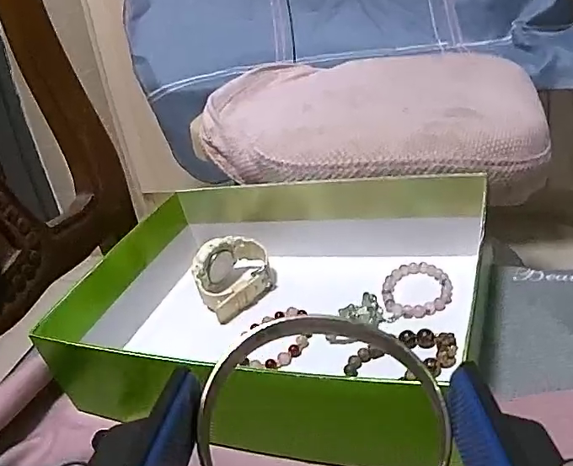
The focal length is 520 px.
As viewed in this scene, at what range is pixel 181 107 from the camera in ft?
3.310

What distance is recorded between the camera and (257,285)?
0.407 meters

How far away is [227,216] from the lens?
0.455 metres

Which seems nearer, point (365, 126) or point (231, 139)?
point (365, 126)

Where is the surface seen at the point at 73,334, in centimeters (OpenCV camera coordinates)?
(-15.3, 7.2, 34.5)

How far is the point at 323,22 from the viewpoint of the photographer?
989mm

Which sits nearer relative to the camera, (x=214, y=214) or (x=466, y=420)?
(x=466, y=420)

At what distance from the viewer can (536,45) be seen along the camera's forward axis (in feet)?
2.624

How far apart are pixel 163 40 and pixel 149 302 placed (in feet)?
2.537

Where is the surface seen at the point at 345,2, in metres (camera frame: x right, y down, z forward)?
(0.112, -0.469, 0.976)

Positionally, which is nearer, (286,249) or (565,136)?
(286,249)

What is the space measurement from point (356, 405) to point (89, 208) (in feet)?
0.990

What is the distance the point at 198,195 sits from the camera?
455mm

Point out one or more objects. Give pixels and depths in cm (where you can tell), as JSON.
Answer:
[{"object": "thin silver bangle", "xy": [325, 434]}, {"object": "pink cushion", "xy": [380, 126], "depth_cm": 47.3}]

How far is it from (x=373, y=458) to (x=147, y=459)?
0.189m

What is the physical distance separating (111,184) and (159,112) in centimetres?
63.2

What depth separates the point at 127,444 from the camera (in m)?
0.085

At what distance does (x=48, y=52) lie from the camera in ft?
1.289
